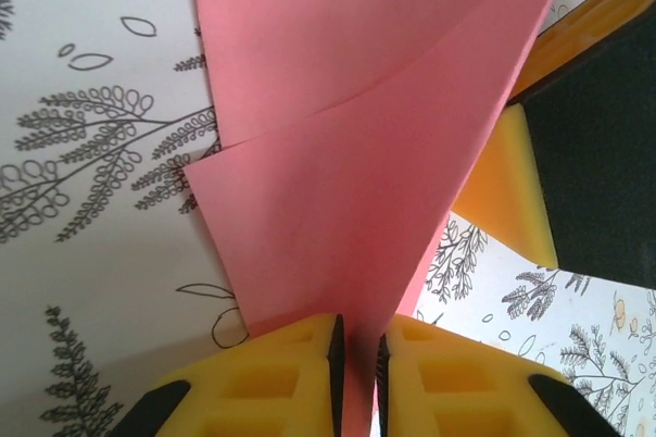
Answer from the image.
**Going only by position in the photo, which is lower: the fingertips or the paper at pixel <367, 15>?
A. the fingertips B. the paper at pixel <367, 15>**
A.

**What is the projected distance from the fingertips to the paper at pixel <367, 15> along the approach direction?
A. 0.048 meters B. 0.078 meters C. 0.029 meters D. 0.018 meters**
C.

